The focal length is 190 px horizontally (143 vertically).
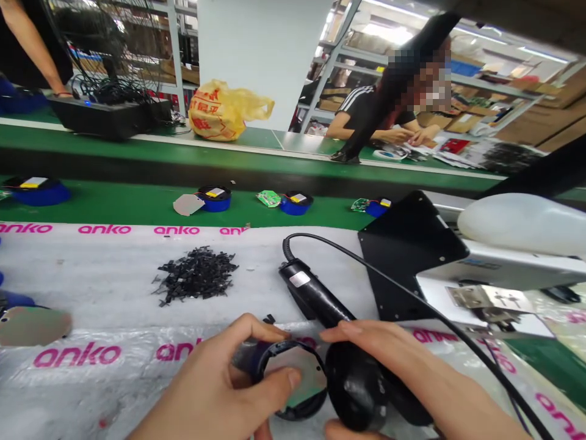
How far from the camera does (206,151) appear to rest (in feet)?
1.65

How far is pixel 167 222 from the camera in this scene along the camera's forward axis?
1.000ft

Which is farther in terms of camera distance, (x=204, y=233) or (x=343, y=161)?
(x=343, y=161)

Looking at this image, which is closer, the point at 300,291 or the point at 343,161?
the point at 300,291

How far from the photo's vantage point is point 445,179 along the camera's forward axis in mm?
912

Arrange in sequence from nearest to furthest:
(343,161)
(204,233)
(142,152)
(204,233), (142,152), (343,161)

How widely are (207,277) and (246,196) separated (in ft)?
0.75

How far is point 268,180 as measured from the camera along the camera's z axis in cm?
56.4

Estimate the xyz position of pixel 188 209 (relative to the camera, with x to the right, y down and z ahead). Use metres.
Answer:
(-0.177, -0.023, 0.298)

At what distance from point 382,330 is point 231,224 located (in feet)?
0.91

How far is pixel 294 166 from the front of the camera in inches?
23.38

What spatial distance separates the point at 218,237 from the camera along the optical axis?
0.28 m

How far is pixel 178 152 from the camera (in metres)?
0.48

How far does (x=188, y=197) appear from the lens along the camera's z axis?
0.29 metres

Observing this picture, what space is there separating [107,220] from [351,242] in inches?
16.58

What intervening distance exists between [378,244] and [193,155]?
1.735 feet

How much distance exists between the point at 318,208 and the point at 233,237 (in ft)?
0.71

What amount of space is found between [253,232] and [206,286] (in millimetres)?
129

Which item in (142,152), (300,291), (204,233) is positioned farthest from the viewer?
(142,152)

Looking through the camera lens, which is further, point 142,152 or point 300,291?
point 142,152

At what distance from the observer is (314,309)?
0.22 meters

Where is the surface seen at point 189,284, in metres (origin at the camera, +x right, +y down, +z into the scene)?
(-0.119, 0.099, 0.202)

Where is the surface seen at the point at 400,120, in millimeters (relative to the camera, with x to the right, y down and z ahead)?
(521, -664, 1065)
